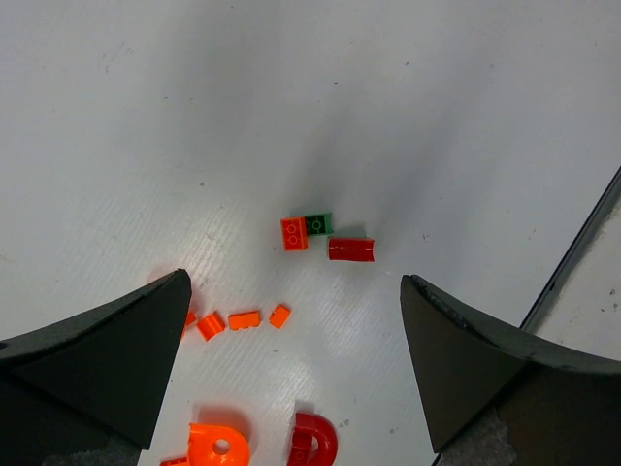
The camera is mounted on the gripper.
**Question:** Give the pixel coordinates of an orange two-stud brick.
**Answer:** (294, 234)

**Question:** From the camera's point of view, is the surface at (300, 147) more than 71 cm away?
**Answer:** nope

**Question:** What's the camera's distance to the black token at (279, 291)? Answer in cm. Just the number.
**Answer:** not in the image

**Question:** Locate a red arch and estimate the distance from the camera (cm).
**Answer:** (314, 442), 30 cm

